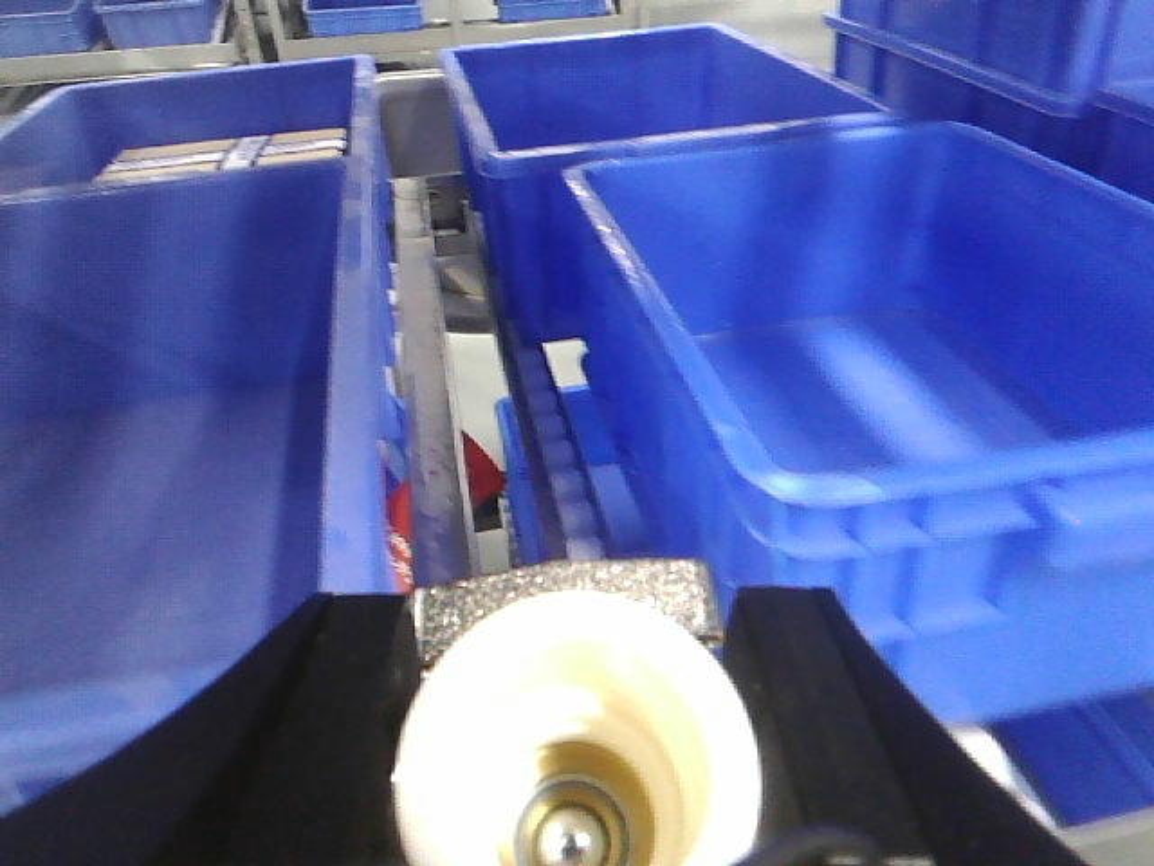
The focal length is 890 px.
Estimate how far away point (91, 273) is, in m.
0.648
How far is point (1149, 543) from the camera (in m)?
0.346
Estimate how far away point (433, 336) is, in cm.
75.5
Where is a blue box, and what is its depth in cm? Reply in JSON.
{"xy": [866, 361], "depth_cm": 71.6}
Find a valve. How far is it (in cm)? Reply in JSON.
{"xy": [577, 722], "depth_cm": 11.3}
